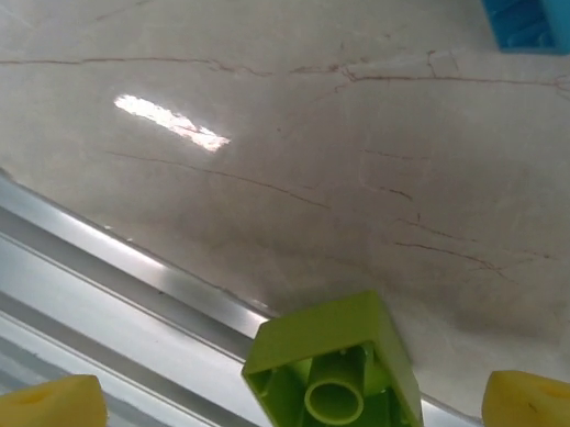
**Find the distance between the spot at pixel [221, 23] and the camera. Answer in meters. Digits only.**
0.092

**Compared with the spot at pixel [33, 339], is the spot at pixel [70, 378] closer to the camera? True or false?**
True.

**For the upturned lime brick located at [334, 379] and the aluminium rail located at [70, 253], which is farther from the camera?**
aluminium rail

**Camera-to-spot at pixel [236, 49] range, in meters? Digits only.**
0.094

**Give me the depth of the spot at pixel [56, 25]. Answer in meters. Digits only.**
0.099

